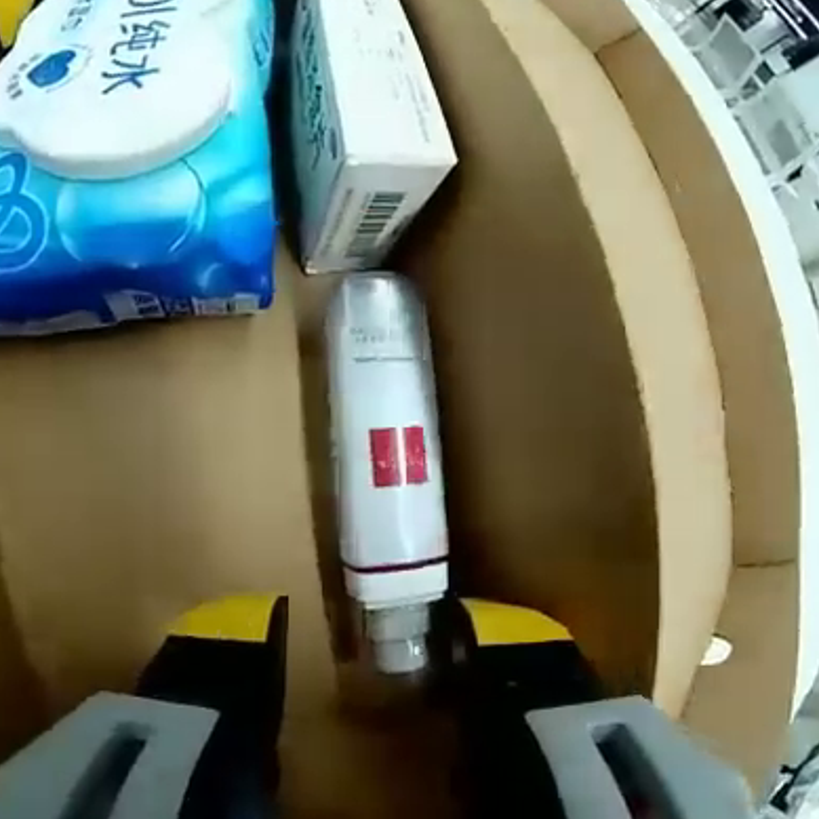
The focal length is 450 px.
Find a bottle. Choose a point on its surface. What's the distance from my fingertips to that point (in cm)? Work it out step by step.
Where the fingertips would meet: at (394, 584), depth ≈ 12.8 cm
Bottle: at (380, 377), depth ≈ 11.6 cm
Ahead = object depth - fingertip depth = 11.6 - 12.8 = -1.2 cm
Right of the fingertips ≈ -0.5 cm
Down from the fingertips ≈ -6.2 cm
Straight-line distance = sqrt(ahead^2 + right^2 + down^2) = sqrt((-1.2)^2 + (-0.5)^2 + (-6.2)^2) = 6.3 cm
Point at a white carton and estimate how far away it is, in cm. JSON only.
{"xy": [371, 140], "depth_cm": 8.7}
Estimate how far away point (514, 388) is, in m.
0.095
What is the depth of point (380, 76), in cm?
9.1
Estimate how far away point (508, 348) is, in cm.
9.5
